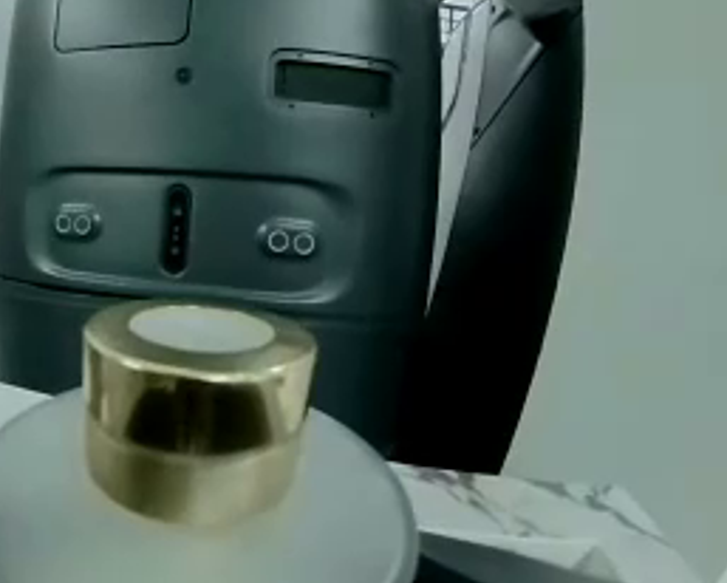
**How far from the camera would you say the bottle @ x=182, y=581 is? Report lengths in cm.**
4.4 cm

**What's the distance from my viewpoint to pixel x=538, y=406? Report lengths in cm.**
39.3 cm

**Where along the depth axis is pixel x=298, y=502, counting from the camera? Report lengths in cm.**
6.2 cm

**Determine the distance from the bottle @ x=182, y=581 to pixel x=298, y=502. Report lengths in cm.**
2.2 cm

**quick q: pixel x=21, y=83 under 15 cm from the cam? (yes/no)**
no

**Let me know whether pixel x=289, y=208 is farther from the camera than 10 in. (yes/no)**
yes

